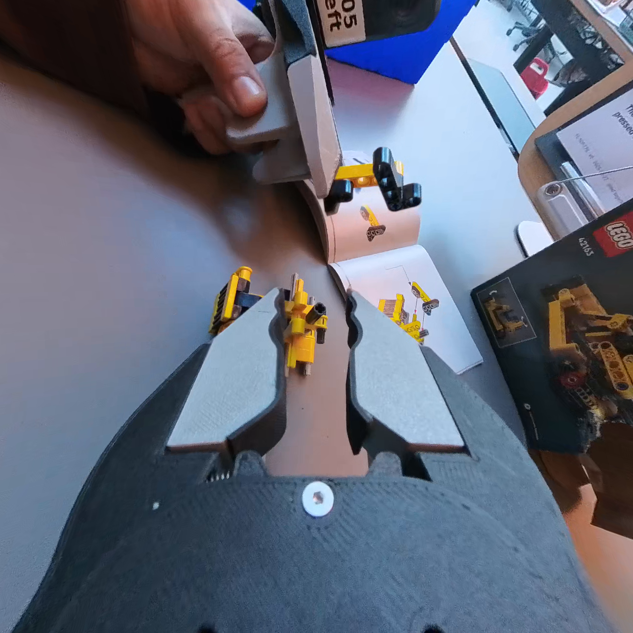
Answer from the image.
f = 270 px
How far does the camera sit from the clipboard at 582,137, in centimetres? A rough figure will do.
Around 23 centimetres.

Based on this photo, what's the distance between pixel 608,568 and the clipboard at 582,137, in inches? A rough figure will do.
They're about 13 inches apart.

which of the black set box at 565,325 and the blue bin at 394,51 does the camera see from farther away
The blue bin, by depth.

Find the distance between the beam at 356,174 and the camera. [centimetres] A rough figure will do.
Maybe 13 centimetres.

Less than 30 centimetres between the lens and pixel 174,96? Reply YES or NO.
YES

